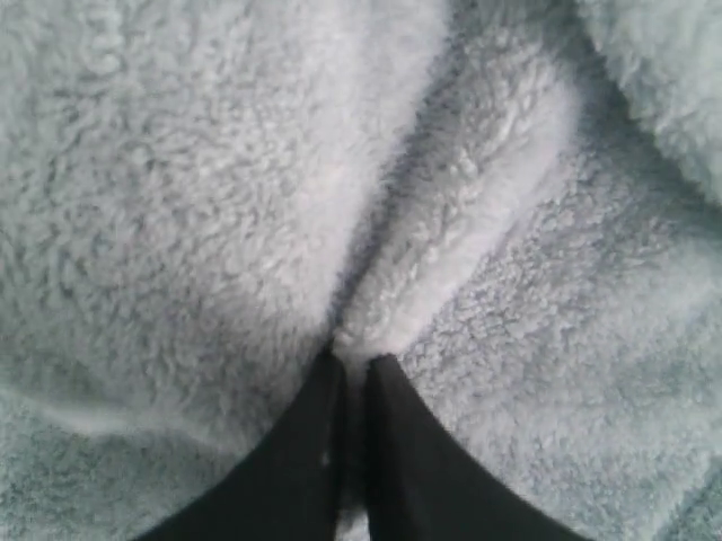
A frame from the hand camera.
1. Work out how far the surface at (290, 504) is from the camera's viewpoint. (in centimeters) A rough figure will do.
7 centimeters
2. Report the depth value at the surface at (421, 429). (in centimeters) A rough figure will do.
9 centimeters
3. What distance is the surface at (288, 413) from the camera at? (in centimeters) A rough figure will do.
9 centimeters
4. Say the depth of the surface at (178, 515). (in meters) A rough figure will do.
0.06 meters
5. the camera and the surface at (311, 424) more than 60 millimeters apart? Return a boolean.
true
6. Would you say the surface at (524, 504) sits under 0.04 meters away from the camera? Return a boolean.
false
